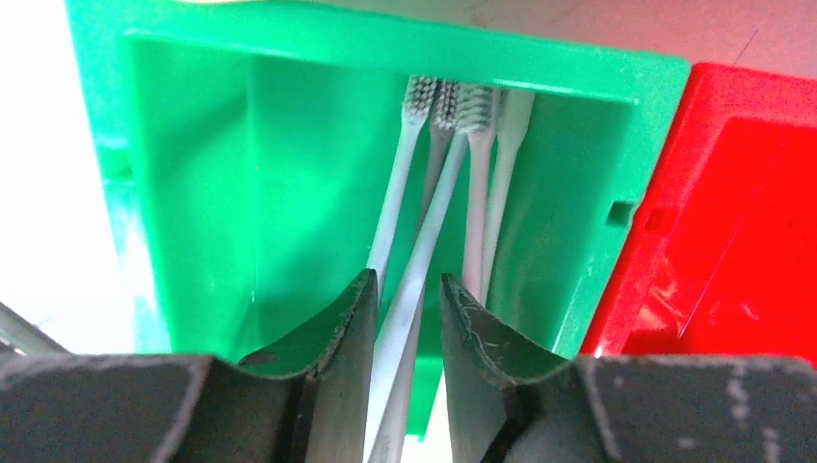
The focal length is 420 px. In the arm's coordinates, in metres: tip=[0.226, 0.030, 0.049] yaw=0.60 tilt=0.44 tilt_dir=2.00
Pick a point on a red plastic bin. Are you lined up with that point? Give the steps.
Red plastic bin: at (710, 293)
Spot straight below the gripper: (406, 284)
Error right in the image ≈ 0.155 m
Error up in the image ≈ -0.035 m
Image right, in the arm's axes = (cos(yaw), sin(yaw)) = (cos(0.60), sin(0.60)) = (0.825, 0.565)
Image up, in the arm's axes = (-sin(yaw), cos(yaw)) = (-0.565, 0.825)
Move = error right × image right + error up × image up = 0.155 × (0.825, 0.565) + (-0.035) × (-0.565, 0.825) = (0.148, 0.059) m
New position = tip + move = (0.226, 0.030) + (0.148, 0.059) = (0.374, 0.089) m
Length of the move = √(0.148² + 0.059²) = 0.159 m
Lined up (within 0.02 m)? 0.159 ≥ 0.02, so no
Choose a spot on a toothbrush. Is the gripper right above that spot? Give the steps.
Toothbrush: at (421, 87)
Spot straight below the gripper: (406, 284)
Error right in the image ≈ 0.007 m
Error up in the image ≈ 0.065 m
Image right, in the arm's axes = (cos(yaw), sin(yaw)) = (cos(0.60), sin(0.60)) = (0.825, 0.565)
Image up, in the arm's axes = (-sin(yaw), cos(yaw)) = (-0.565, 0.825)
Move = error right × image right + error up × image up = 0.007 × (0.825, 0.565) + 0.065 × (-0.565, 0.825) = (-0.031, 0.058) m
New position = tip + move = (0.226, 0.030) + (-0.031, 0.058) = (0.195, 0.088) m
Length of the move = √((-0.031)² + 0.058²) = 0.066 m
Lined up (within 0.02 m)? 0.066 ≥ 0.02, so no
